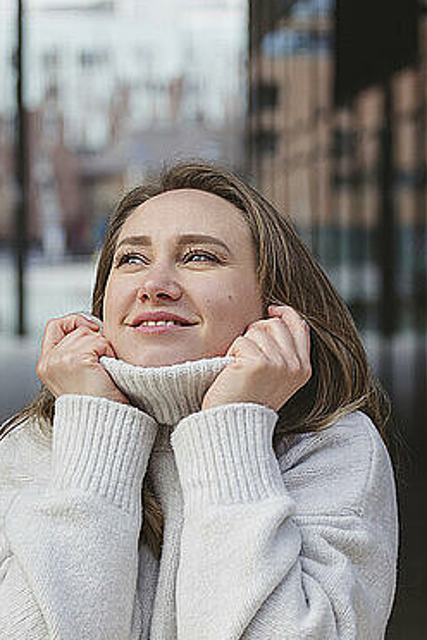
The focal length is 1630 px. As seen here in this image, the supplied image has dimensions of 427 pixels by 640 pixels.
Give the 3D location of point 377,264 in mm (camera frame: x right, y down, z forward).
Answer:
(1357, -462, 13448)

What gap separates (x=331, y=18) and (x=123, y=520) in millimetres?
6071

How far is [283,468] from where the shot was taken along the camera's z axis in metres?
1.65

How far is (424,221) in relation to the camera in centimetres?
1196

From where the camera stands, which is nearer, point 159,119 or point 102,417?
point 102,417

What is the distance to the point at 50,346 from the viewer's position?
1672 mm

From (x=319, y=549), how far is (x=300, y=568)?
0.11ft

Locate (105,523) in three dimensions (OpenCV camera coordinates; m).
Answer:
(-0.10, 0.19, 1.54)

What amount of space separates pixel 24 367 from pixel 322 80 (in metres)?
2.16

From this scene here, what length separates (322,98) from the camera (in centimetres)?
876

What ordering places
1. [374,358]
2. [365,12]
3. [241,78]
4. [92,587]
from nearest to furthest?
[92,587], [365,12], [241,78], [374,358]

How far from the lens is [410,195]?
483 inches

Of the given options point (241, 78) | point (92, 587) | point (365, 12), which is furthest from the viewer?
point (241, 78)

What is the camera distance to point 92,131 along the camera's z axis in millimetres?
7105

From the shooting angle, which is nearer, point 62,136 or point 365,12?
point 365,12

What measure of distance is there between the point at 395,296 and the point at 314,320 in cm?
1141

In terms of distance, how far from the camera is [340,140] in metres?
11.1

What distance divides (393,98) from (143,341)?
9.34m

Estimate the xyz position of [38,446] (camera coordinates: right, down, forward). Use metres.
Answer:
(-0.19, 0.13, 1.73)

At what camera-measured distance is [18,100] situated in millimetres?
10971

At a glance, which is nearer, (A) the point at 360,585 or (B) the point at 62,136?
(A) the point at 360,585

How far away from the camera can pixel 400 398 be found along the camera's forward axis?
11.8 meters

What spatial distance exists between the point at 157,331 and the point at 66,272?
585 cm
